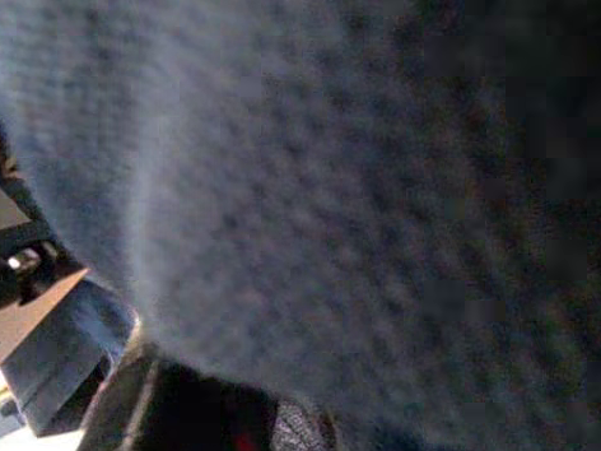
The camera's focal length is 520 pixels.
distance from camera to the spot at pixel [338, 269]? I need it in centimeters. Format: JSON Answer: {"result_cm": 6}
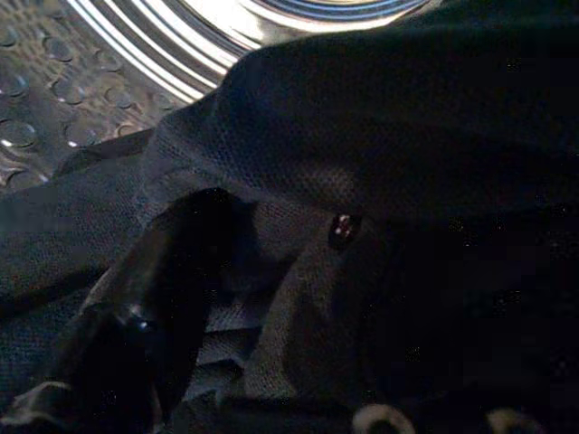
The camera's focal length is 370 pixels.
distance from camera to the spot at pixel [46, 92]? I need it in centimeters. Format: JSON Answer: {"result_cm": 30}
